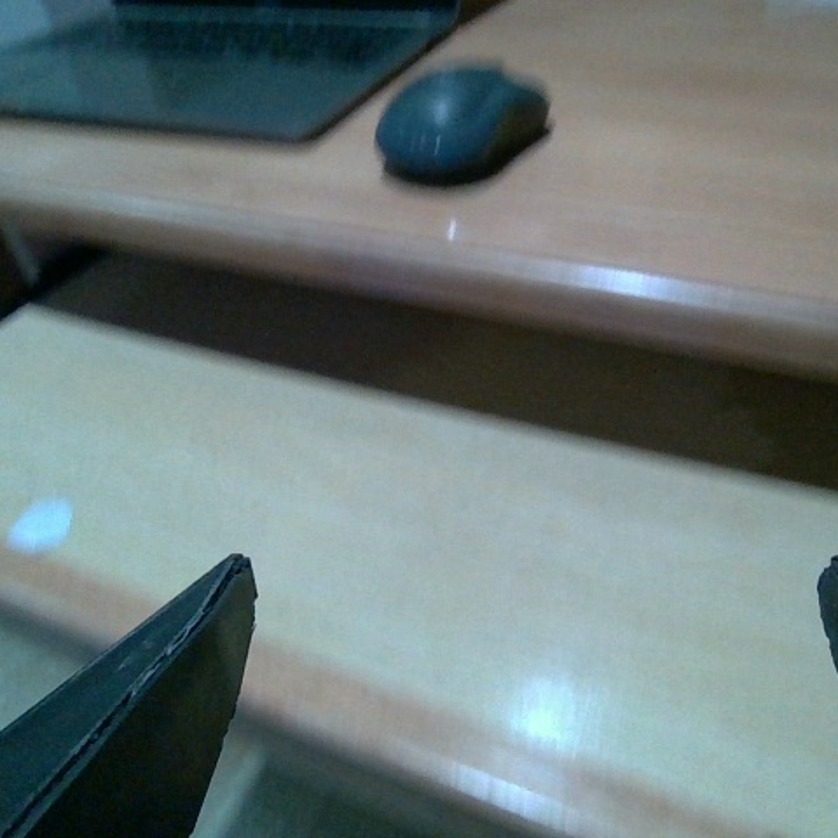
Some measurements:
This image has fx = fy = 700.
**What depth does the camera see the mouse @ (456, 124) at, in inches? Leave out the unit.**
11.9

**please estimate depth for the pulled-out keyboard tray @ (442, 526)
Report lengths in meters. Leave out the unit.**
0.267

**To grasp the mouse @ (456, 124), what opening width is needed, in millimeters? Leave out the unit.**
84

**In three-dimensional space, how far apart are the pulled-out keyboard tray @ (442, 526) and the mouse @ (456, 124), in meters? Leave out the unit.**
0.173

